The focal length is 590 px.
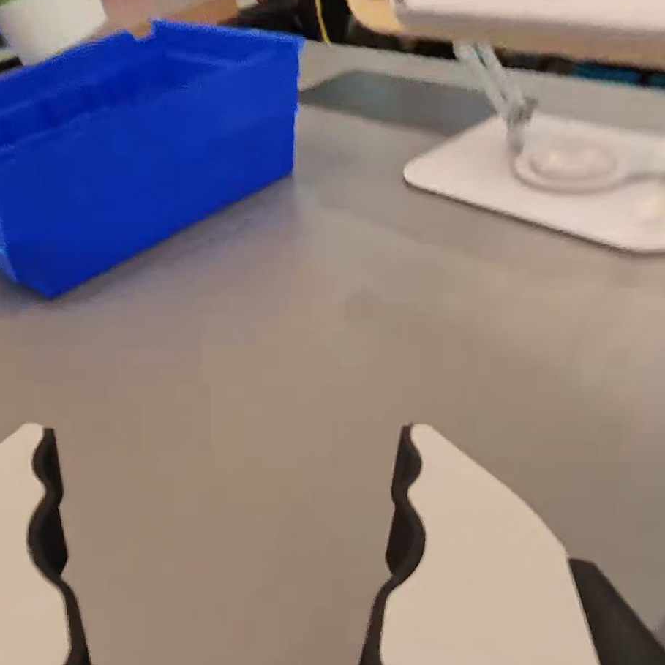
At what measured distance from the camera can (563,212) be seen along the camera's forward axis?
1.619ft

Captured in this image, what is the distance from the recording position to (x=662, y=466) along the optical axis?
0.299 meters

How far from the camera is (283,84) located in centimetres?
54.0

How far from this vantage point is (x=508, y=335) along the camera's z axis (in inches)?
15.14

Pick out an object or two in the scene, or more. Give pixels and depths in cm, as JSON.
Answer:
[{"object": "grey table", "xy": [291, 343], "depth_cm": 38.7}, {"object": "white stand", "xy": [594, 176], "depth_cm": 52.4}]

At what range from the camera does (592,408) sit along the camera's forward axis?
1.089 ft

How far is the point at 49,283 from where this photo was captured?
0.433 meters

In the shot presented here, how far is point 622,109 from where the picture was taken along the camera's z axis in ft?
2.137

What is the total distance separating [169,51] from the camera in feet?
2.148
